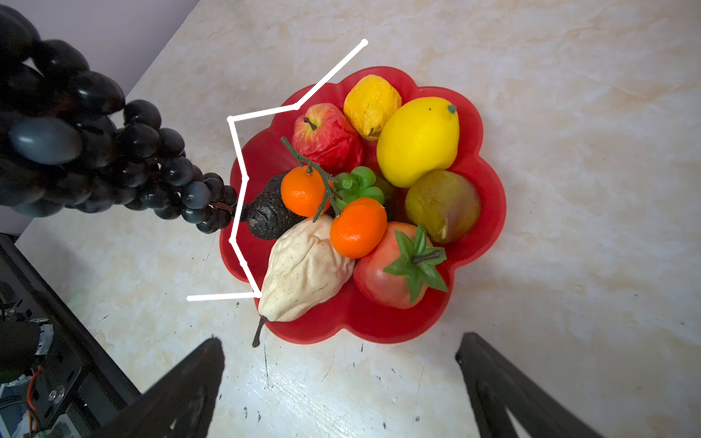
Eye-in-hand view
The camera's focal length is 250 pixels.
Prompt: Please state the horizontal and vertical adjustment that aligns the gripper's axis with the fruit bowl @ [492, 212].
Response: 10.9 centimeters to the right, then 0.6 centimeters up.

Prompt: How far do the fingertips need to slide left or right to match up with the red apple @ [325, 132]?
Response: 1.6 centimeters to the left.

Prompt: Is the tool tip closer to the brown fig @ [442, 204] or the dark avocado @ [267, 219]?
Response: The brown fig.

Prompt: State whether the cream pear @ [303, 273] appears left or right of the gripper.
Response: Left.

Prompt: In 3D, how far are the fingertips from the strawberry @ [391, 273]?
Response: Approx. 7.3 centimeters.

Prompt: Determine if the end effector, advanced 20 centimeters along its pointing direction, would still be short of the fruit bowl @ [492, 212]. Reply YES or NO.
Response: NO.

